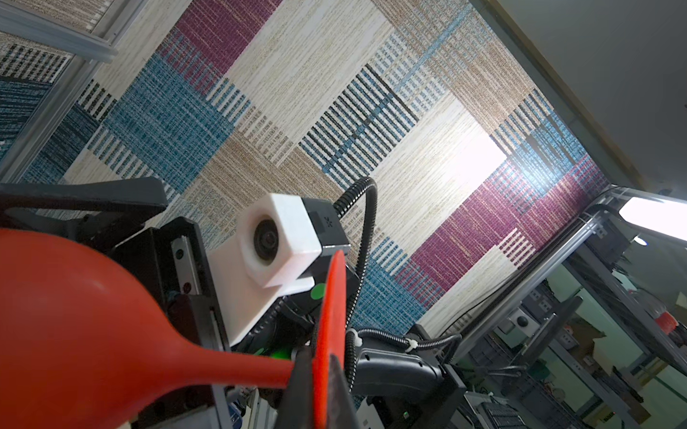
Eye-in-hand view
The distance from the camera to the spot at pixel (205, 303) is 6.8 inches.
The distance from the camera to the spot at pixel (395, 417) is 17.6 inches.
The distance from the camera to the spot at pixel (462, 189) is 29.3 inches.
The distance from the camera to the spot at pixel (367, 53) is 25.4 inches.
